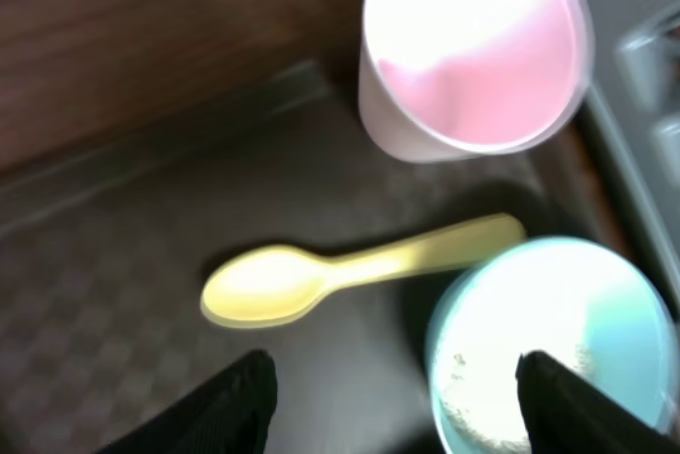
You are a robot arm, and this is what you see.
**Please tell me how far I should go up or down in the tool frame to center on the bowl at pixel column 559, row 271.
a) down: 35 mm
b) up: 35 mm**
a) down: 35 mm

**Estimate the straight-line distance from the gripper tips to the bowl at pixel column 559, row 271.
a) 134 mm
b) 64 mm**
a) 134 mm

